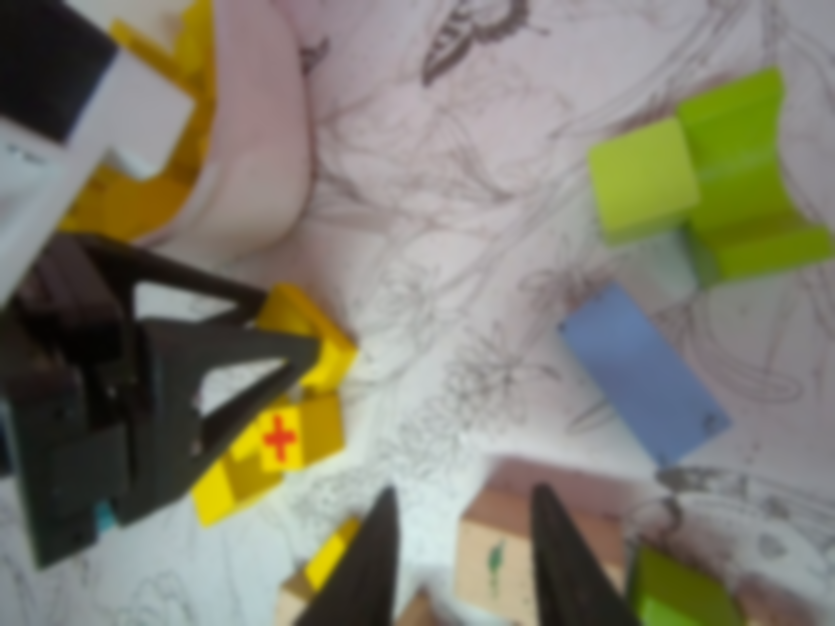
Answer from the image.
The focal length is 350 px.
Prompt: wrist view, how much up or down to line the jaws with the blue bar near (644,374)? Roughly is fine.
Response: Up by 1 centimetre.

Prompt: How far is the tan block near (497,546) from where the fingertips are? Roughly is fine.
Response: 5 centimetres.

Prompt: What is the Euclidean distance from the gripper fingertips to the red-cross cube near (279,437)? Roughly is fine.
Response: 12 centimetres.

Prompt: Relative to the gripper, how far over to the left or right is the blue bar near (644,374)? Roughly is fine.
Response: Right by 7 centimetres.

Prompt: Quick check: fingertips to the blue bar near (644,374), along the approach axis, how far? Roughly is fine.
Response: 4 centimetres.

